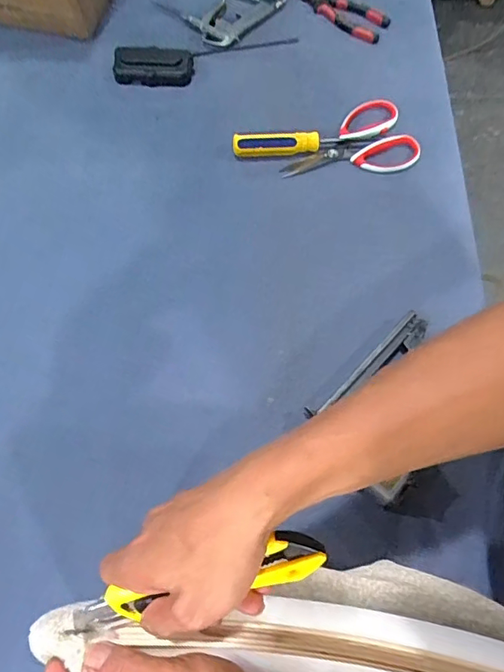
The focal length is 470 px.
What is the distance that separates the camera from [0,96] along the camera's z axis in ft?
2.258

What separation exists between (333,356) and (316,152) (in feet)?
0.927

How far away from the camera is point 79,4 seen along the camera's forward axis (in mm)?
644

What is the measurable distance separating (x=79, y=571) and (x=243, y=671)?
0.892 feet

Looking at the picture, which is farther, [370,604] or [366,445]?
[370,604]

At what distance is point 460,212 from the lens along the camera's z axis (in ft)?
2.128

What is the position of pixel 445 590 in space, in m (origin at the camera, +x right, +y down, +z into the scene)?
(0.156, 0.205, 0.382)

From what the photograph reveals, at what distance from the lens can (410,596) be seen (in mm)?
369

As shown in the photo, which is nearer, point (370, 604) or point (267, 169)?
point (370, 604)

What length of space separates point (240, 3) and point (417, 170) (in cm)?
37.2

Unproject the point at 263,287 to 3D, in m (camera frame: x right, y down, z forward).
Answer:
(0.014, -0.061, 0.604)

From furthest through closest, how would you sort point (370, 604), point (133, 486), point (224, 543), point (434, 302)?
point (434, 302) > point (133, 486) > point (370, 604) > point (224, 543)

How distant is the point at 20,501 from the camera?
0.518 m

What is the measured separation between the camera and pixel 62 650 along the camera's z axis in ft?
1.012

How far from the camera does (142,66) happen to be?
0.654 meters

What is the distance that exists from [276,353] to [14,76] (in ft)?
1.876

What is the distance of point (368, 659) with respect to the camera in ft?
1.021

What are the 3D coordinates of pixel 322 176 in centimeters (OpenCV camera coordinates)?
(9.4, -21.1, 62.9)

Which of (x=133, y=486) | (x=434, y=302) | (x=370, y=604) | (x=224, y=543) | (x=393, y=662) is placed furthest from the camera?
(x=434, y=302)

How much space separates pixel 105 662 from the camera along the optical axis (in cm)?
29.1

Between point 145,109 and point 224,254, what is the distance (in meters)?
0.233

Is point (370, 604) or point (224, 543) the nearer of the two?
point (224, 543)

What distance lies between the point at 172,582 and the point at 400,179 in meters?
0.575
